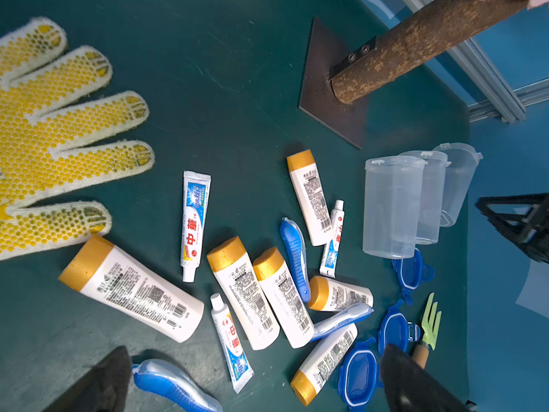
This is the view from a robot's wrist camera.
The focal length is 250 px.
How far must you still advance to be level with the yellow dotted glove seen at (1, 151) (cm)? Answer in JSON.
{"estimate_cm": 12.3}
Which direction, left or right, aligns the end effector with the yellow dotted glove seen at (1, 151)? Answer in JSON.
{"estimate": "left"}
